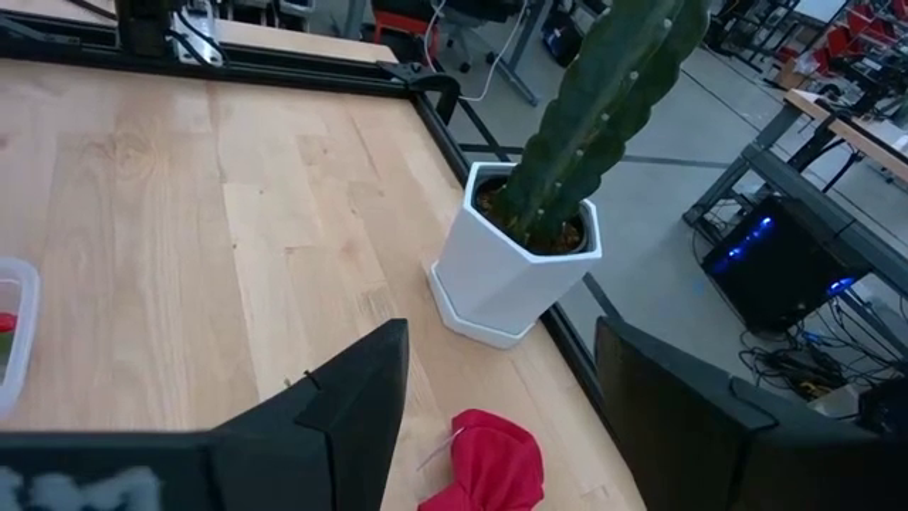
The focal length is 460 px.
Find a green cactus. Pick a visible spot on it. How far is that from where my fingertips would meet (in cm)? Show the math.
Where the fingertips would meet: pixel (500, 337), depth: about 10.9 cm
Green cactus: pixel (644, 36), depth: about 29.2 cm
Forward = object depth - fingertip depth = 29.2 - 10.9 = 18.3 cm
Right of the fingertips: about 11.1 cm
Down from the fingertips: about -16.1 cm
Total distance = sqrt(forward^2 + right^2 + down^2) = sqrt(18.3^2 + 11.1^2 + (-16.1)^2) = 26.8 cm
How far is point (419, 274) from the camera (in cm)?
50.1
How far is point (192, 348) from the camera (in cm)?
36.1
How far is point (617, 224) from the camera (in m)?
2.460
